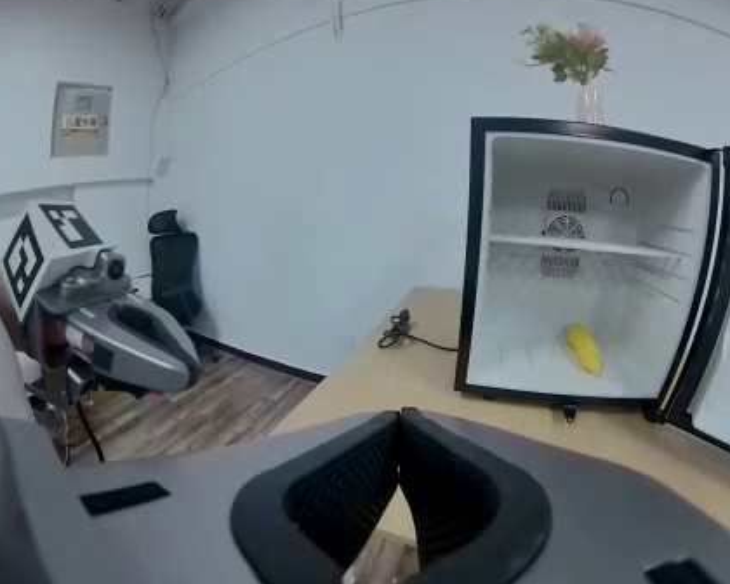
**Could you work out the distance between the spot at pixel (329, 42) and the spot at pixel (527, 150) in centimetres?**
132.0 centimeters

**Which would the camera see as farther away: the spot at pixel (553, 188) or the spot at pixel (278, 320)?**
the spot at pixel (278, 320)

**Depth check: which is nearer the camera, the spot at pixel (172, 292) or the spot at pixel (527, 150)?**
the spot at pixel (527, 150)

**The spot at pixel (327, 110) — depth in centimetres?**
113.6 centimeters

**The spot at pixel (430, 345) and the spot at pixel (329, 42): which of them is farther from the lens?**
the spot at pixel (329, 42)

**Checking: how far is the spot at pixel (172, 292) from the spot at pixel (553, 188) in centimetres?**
224.7 centimeters

